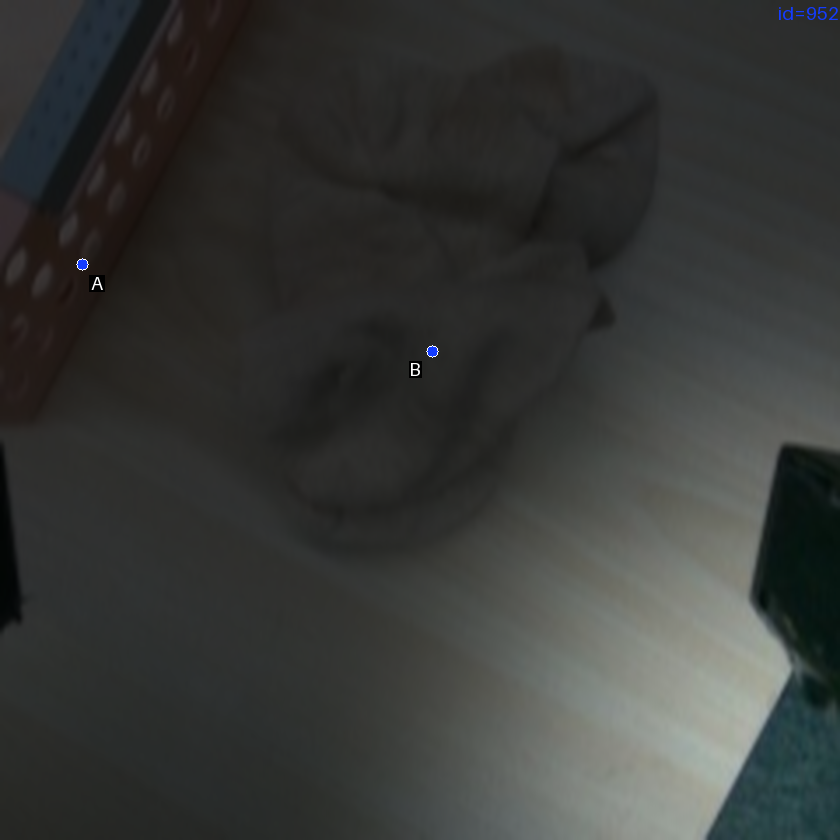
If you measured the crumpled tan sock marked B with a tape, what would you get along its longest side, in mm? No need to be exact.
140 mm.
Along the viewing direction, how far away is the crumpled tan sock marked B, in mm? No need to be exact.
194 mm.
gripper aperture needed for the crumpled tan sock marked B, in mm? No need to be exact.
97 mm.
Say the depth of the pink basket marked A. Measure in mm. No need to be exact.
210 mm.
